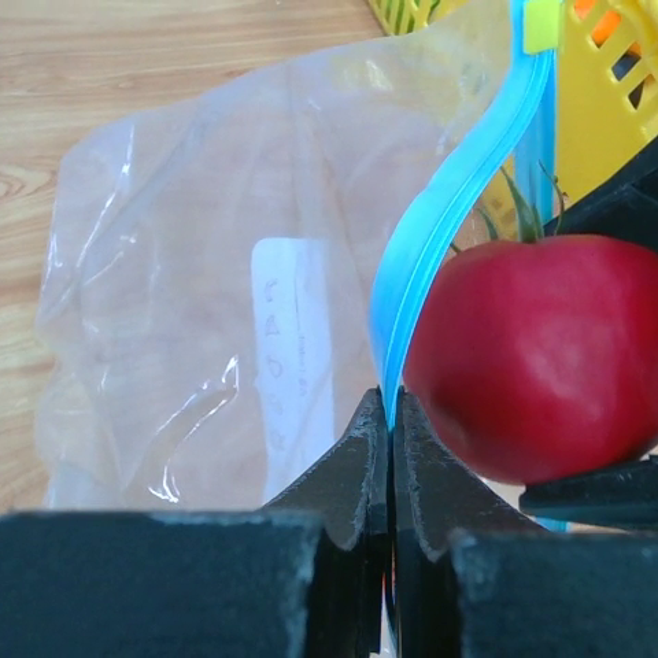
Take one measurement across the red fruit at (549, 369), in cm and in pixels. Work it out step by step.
Actual size ≈ 5.5 cm
Edge pixels: (539, 242), (558, 477)
Apparent size = √((558 − 539)² + (477 − 242)²) = 236 px
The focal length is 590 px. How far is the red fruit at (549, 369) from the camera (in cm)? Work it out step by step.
Distance from the camera = focal length × actual size / apparent size = 590 × 5.5 / 236 = 13.8 cm
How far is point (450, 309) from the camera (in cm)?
14.3
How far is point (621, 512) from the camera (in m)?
0.134
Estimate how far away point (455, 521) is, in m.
0.076
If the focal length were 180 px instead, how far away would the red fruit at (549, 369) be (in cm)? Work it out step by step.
Distance from the camera = focal length × actual size / apparent size = 180 × 5.5 / 236 = 4.2 cm
